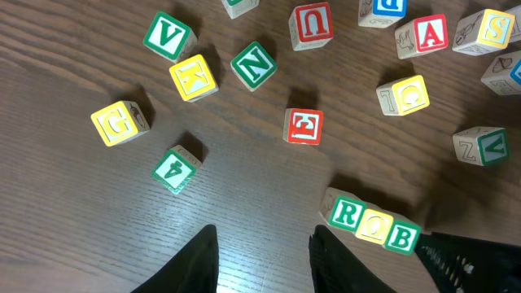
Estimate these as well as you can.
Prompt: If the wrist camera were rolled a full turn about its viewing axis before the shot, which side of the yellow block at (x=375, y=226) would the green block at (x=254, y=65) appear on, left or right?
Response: left

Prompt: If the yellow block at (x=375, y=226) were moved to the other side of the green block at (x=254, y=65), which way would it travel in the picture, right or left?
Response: left

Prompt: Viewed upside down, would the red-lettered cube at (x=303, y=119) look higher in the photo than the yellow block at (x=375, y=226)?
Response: no

